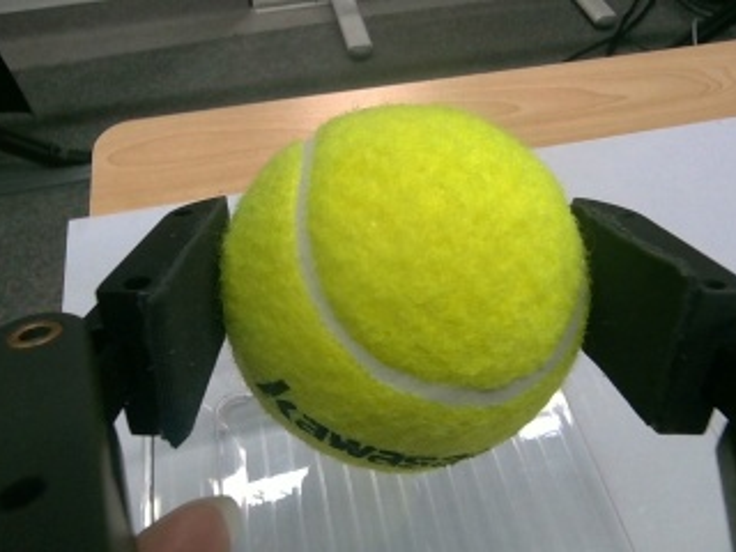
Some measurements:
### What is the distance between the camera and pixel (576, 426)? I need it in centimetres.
Around 21.2 cm.

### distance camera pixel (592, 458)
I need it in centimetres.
Around 20.6 cm.

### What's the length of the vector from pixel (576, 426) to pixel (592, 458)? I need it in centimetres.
Around 1.4 cm.

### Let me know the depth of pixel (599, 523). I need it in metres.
Around 0.192 m.

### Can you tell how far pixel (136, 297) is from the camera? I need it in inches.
Around 2.9 in.

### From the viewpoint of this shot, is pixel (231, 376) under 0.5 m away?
Yes.

